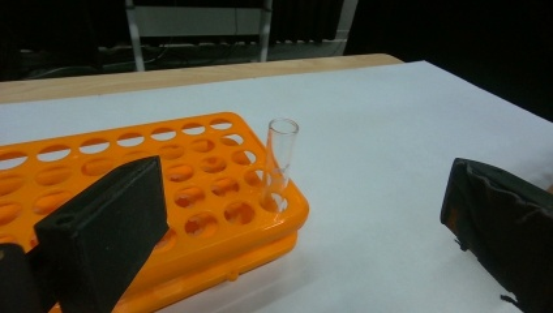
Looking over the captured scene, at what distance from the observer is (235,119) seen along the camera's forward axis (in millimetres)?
238

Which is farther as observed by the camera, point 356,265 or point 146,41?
point 146,41

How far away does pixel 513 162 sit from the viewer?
1.120ft

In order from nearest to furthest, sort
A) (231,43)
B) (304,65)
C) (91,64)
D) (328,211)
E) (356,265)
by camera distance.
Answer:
(356,265)
(328,211)
(304,65)
(91,64)
(231,43)

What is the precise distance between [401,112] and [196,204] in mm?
336

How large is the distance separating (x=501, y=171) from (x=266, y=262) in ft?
0.470

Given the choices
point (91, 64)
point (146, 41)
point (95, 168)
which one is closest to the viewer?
point (95, 168)

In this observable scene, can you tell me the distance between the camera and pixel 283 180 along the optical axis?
0.157 meters

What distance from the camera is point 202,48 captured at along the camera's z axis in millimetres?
2068

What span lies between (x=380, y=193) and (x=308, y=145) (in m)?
0.089

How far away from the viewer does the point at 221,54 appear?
80.43 inches

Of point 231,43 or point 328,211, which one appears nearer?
point 328,211

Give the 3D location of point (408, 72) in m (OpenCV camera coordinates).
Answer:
(0.251, -0.159, 0.530)

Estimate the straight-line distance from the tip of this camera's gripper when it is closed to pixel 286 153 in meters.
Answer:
0.036

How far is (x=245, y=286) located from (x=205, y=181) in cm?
7.1

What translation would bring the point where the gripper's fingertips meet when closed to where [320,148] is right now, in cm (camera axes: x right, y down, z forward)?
(3.8, -1.6, 19.3)

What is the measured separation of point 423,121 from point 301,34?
2.255m

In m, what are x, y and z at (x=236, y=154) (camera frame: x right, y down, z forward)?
(-0.028, -0.001, 0.207)

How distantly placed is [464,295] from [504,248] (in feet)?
0.557

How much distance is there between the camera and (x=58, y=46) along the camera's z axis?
1449 mm

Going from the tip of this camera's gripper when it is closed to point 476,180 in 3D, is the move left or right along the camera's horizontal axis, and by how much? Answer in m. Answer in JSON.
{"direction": "right", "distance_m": 0.041}

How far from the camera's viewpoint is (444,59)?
103.3 cm

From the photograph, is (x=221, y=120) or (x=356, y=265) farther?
(x=221, y=120)

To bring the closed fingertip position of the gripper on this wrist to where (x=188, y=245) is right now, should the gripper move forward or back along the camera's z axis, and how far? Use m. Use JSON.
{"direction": "forward", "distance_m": 0.031}

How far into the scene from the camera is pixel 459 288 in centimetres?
19.9

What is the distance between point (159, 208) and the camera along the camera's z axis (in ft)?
0.271

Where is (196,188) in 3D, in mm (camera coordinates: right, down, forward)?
(-49, 20, 174)
